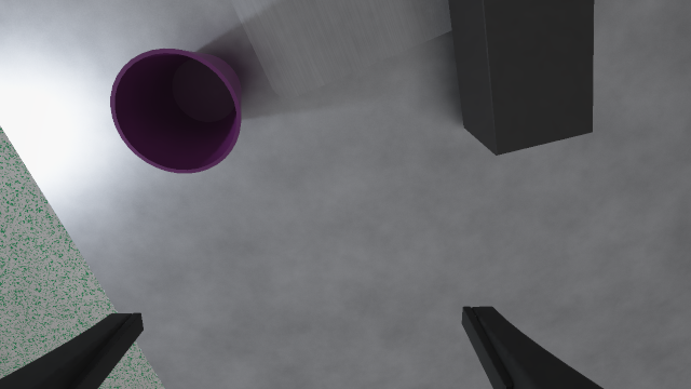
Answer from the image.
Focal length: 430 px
Operator: What distance separates the box @ (524, 70) from the camera? Tell me briefly.
Robot: I'd say 12.4 inches.
Operator: From fingertips to the cup @ (177, 109), what's the distance? Tell me briefly.
Robot: approx 13.2 inches
Operator: Euclidean distance, fingertips → the spot at pixel (255, 281)? Tell me briefly.
Robot: About 15.5 inches.
Operator: Quick check: fingertips to the spot at pixel (579, 145), along the approach axis, how far? Tell me briefly.
Robot: 13.4 inches ahead.
Operator: Give the horizontal offset in the image from the fingertips to the box @ (524, 70). Tell me briefly.
Robot: Approximately 5.6 inches right.
Operator: From the end effector's own viewpoint, up or down to point at the box @ (524, 70)? Tell me briefly.
Robot: The answer is up.
Operator: Question for the scene: gripper goes 5.9 inches ahead in its facing direction — is the spot at pixel (257, 168) still beyond it?
Robot: yep
